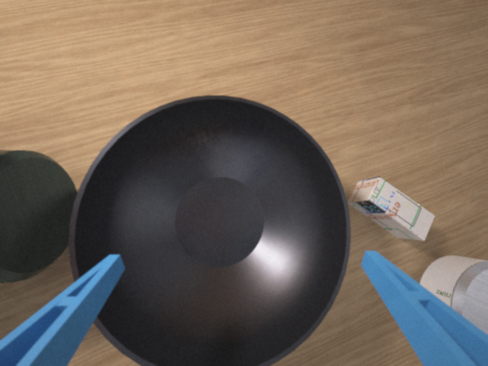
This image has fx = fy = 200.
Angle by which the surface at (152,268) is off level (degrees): 43°
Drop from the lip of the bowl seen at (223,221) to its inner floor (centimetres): 5 centimetres
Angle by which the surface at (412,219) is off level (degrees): 0°
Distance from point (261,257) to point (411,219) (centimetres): 13 centimetres
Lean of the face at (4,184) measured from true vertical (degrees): 0°
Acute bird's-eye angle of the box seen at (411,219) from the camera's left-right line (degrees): 34°
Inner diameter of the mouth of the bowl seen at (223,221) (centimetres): 15 centimetres
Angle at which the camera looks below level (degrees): 78°
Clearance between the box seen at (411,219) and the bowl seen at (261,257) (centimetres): 4 centimetres
